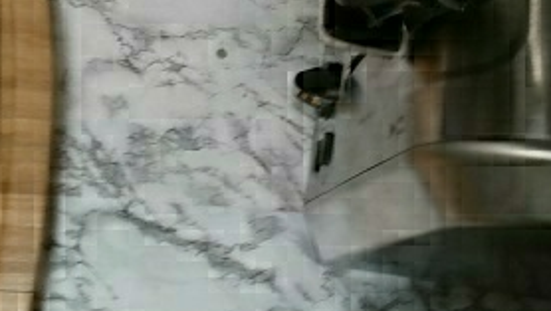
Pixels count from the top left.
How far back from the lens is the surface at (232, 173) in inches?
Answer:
12.8 in
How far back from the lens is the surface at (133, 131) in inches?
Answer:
12.7 in
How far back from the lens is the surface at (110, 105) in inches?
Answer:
12.7 in
